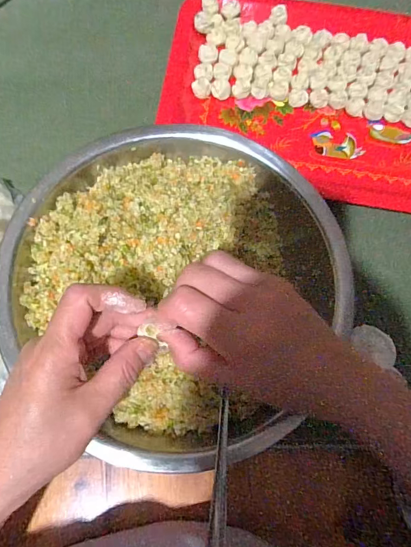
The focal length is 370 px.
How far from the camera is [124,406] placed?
29.0cm

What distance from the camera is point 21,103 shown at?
16.77 inches

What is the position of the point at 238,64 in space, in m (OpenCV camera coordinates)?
(0.039, -0.254, 0.454)

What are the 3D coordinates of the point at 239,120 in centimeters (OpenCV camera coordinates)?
(4.0, -18.1, 44.2)

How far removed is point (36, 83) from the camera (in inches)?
17.04

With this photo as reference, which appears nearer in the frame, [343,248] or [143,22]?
[343,248]

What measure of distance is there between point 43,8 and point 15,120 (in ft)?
0.565

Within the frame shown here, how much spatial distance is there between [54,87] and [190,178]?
233mm

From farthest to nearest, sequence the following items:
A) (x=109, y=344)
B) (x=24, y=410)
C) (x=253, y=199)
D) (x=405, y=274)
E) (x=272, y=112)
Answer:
(x=272, y=112)
(x=405, y=274)
(x=253, y=199)
(x=109, y=344)
(x=24, y=410)

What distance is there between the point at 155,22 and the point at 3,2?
196 mm

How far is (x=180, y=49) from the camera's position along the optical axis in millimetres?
448

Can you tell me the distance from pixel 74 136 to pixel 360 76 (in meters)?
0.351

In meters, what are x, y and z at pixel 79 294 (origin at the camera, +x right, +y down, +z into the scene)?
(-0.072, 0.012, 0.206)

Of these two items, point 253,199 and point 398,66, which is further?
point 398,66

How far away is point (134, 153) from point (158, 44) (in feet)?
0.609

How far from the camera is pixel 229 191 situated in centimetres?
32.5

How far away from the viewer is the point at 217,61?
1.481 ft

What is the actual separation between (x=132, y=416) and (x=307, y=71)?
435 mm

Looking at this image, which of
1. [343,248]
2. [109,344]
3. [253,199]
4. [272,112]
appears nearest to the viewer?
[109,344]

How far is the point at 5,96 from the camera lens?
427 millimetres

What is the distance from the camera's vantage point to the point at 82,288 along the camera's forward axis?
0.209 m

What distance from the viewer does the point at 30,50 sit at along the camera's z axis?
44.4 cm

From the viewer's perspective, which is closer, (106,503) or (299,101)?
(106,503)
